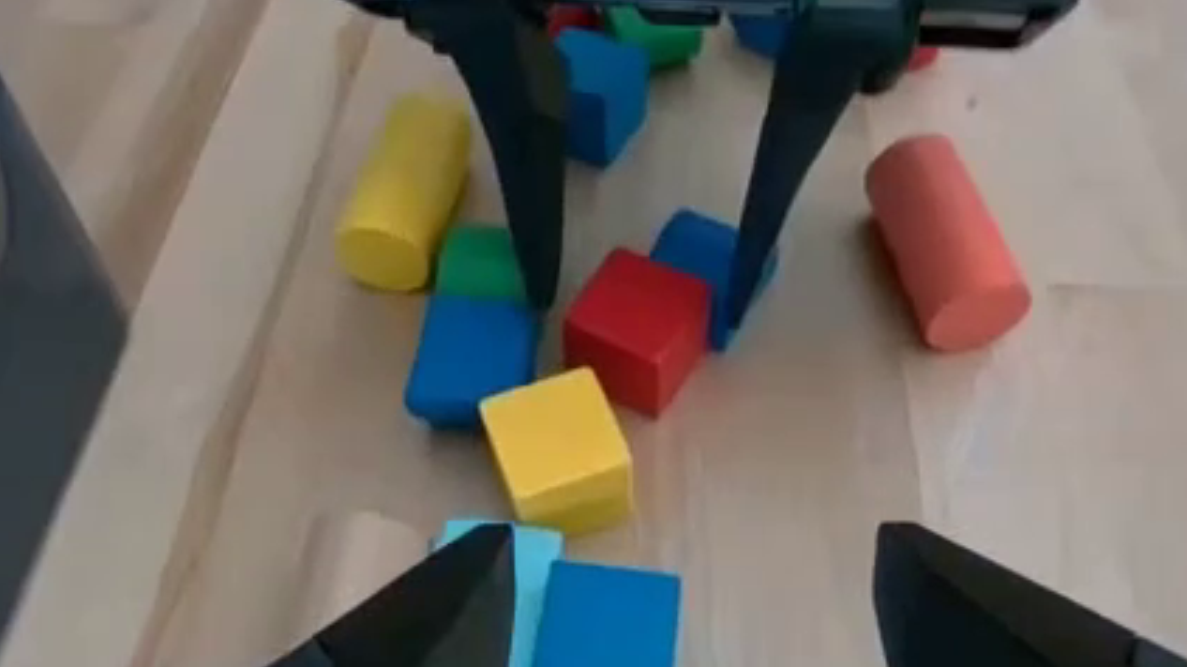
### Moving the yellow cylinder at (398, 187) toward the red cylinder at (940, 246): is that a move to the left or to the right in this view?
right

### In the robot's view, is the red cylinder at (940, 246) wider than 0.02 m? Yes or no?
yes

